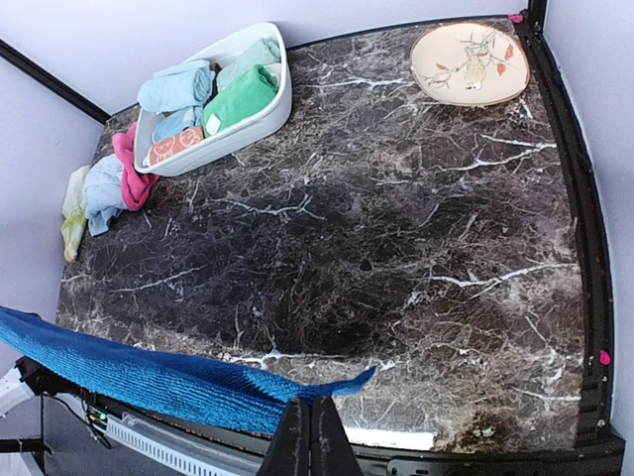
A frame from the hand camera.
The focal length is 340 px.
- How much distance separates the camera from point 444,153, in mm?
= 453
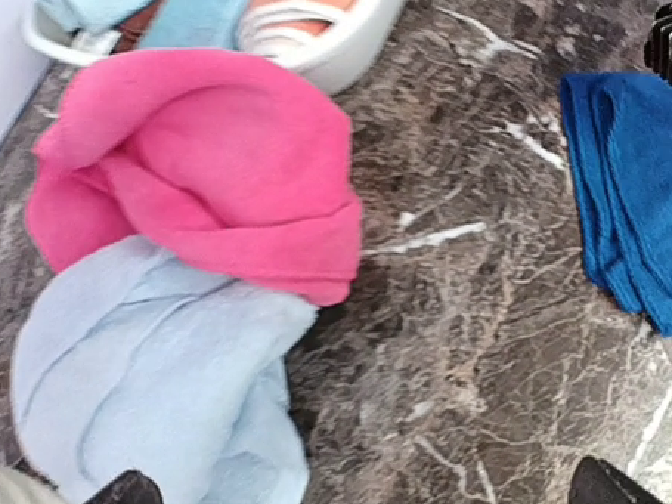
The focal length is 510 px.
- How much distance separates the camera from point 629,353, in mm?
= 221
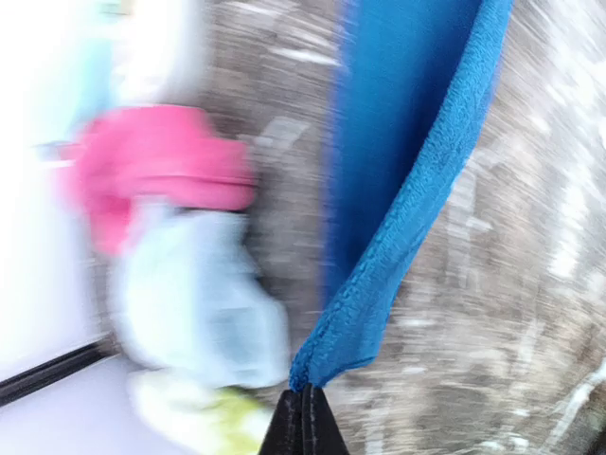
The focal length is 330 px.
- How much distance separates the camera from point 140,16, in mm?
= 225
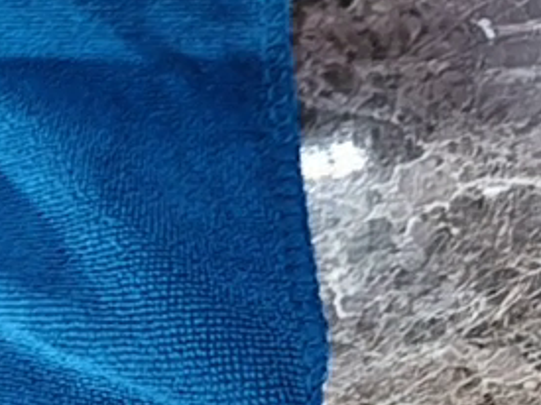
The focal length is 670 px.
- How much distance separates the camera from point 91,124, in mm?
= 124
